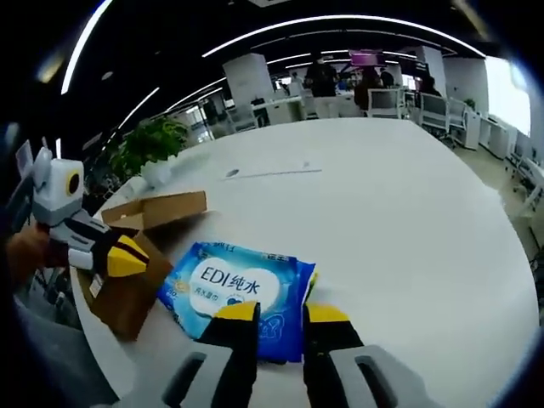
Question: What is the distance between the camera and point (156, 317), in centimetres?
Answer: About 19.0 centimetres.

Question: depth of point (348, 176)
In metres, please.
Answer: About 0.343 metres.

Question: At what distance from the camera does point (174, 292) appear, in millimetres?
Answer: About 171 millimetres.

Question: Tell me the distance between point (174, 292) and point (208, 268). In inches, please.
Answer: About 2.1 inches.

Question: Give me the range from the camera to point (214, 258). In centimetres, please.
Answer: About 20.8 centimetres.

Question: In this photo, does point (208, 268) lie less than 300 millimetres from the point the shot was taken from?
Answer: Yep.

